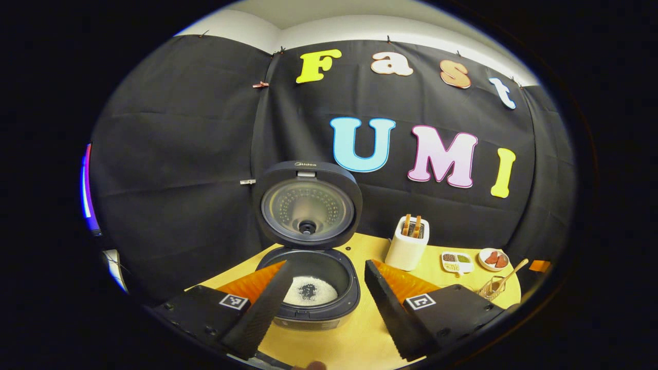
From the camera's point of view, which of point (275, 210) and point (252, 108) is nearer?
point (275, 210)

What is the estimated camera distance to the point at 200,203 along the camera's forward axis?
0.66 metres

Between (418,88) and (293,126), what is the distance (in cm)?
73.8

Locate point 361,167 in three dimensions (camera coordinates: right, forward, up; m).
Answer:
(0.160, 0.811, 0.112)

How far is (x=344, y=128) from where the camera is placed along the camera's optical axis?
0.81 meters

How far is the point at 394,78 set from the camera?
24.88 inches

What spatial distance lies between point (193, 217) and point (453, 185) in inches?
51.99

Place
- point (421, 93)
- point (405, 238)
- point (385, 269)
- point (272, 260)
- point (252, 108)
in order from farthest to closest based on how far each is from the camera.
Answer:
point (252, 108), point (421, 93), point (405, 238), point (272, 260), point (385, 269)

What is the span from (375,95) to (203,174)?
1.00 metres

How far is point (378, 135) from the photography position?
0.75 metres

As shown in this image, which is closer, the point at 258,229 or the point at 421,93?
the point at 421,93

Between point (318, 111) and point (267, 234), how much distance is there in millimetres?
785

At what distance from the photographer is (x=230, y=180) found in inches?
32.95

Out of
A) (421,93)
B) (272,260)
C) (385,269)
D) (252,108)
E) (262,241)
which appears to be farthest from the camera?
(262,241)

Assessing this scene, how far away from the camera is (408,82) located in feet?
1.98

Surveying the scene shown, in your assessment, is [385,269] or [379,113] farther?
[379,113]

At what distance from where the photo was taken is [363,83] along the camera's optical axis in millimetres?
707

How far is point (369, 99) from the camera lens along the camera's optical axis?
0.72m

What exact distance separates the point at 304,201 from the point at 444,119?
0.76 m

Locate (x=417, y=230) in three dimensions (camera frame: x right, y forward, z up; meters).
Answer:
(0.302, 0.487, -0.168)

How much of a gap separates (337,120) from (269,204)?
0.68 meters

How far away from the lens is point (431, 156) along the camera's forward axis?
660 millimetres

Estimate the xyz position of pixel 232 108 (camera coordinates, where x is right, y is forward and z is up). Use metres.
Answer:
(-0.576, 0.741, 0.529)
